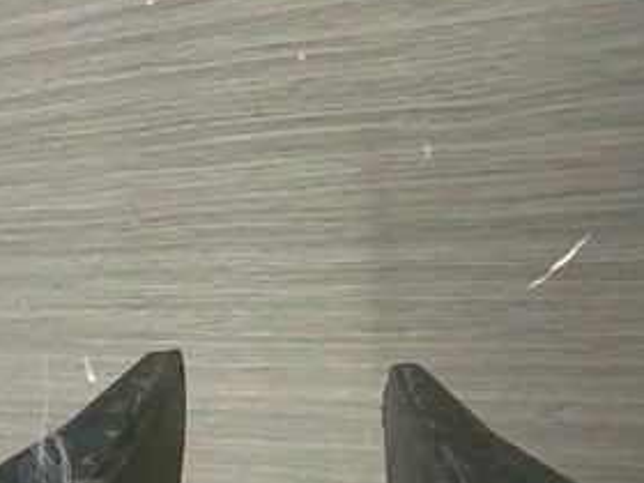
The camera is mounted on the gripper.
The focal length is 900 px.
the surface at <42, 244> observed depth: 14.2 inches
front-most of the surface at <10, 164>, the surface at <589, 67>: the surface at <589, 67>
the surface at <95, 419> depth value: 4.4 inches
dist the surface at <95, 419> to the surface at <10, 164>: 10.9 inches
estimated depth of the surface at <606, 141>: 11.0 inches
